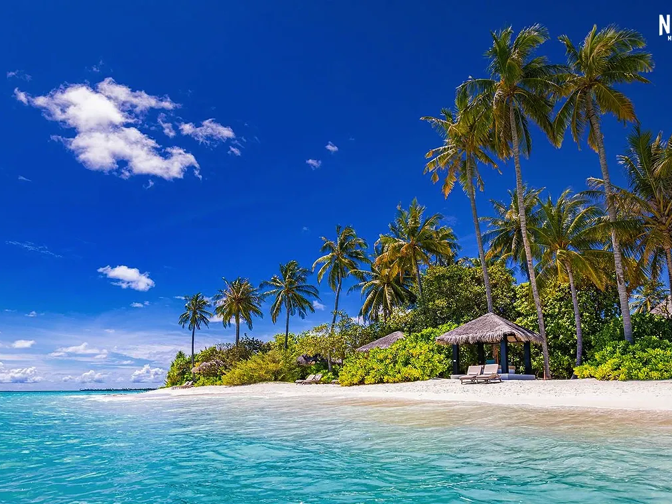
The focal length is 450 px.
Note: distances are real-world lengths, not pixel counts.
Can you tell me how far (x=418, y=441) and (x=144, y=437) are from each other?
20.1 feet

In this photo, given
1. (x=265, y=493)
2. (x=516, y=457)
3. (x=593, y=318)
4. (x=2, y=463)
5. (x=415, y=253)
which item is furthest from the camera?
(x=415, y=253)

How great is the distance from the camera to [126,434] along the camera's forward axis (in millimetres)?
10527

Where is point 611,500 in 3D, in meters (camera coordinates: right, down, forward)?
(2.63, 2.38, 4.37)

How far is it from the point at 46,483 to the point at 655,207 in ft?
71.7

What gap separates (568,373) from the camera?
844 inches

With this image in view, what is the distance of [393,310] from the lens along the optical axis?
36.3 metres

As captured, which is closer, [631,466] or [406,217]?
[631,466]

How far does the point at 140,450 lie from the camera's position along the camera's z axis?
26.9ft

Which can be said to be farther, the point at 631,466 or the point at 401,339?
the point at 401,339

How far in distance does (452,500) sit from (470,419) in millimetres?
6328

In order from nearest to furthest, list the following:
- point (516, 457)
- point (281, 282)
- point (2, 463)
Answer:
1. point (516, 457)
2. point (2, 463)
3. point (281, 282)

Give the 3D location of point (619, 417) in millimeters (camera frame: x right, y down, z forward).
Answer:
(6078, 3556, 9795)

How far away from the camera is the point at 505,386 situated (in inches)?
648

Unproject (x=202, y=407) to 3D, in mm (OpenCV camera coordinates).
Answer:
(-5343, 6236, 17942)

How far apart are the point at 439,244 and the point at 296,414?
60.3 feet

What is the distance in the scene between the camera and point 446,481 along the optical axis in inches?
209

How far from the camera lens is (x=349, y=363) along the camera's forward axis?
24659 mm

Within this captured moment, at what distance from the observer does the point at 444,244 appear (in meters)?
29.3

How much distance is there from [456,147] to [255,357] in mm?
19758

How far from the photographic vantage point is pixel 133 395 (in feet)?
117

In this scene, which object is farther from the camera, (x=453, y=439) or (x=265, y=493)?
(x=453, y=439)

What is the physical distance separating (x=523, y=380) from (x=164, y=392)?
2687 cm
